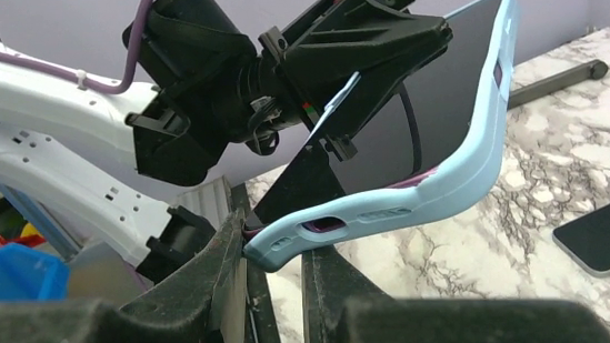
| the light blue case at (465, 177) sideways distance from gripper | right: 44 mm |
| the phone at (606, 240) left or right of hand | right |
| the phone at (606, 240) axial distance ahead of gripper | 149 mm |
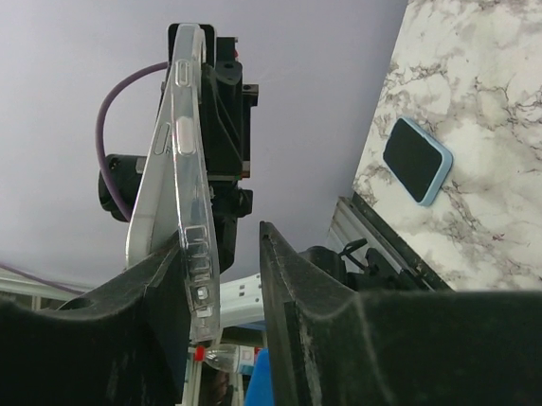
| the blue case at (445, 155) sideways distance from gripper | right: 246 mm |
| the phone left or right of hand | right |
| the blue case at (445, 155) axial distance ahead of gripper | 219 mm |
